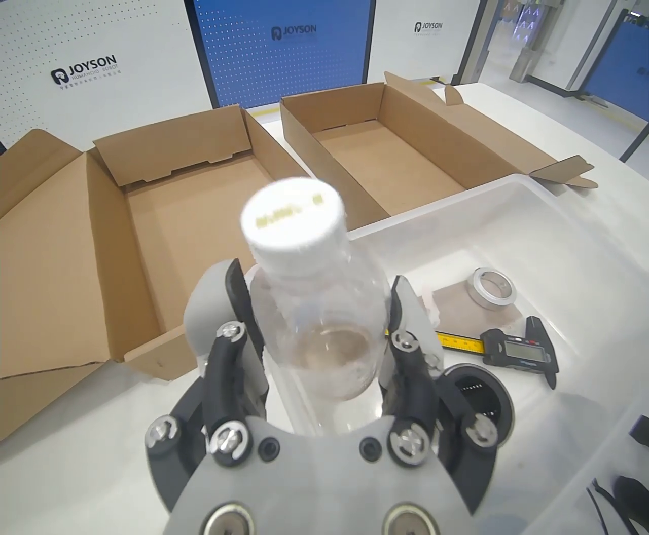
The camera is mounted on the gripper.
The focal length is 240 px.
From this vantage point, how far off is pixel (x=422, y=39)?
(a) 1255 millimeters (b) 2306 millimeters
b
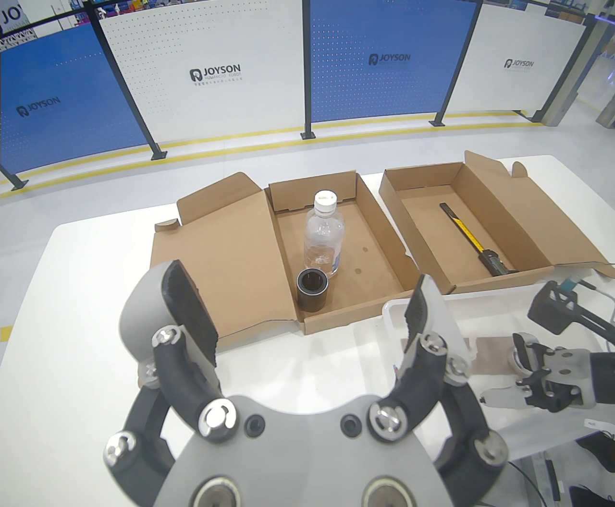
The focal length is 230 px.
From this vantage point, how far off is pixel (x=399, y=149)?
(a) 3540 millimeters (b) 2182 millimeters
b
